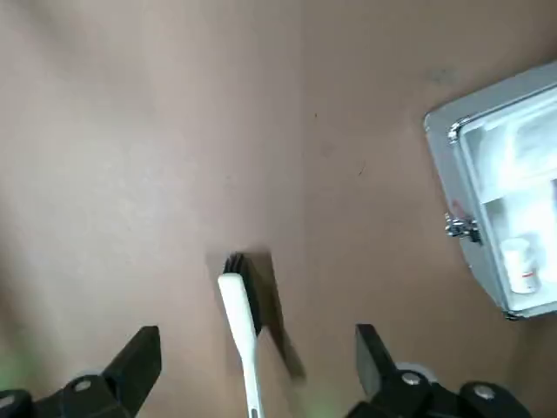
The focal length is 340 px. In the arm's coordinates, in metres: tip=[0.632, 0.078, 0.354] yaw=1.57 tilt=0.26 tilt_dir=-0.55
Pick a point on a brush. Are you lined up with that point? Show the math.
Brush: at (237, 286)
Where the gripper would land: (306, 169)
Error right in the picture ≈ -0.098 m
Error up in the picture ≈ -0.169 m
Picture right, in the arm's axes = (cos(yaw), sin(yaw)) = (cos(1.57), sin(1.57)) = (0.001, 1.000)
Picture up, in the arm's axes = (-sin(yaw), cos(yaw)) = (-1.000, 0.001)
Move = error right * picture right + error up * picture up = -0.098 * (0.001, 1.000) + (-0.169) * (-1.000, 0.001) = (0.169, -0.098) m
New position = tip + move = (0.632, 0.078) + (0.169, -0.098) = (0.801, -0.020) m
Distance to move = sqrt(0.169^2 + (-0.098)^2) = 0.195 m
Lined up (within 0.02 m)? 0.195 >= 0.02, so no
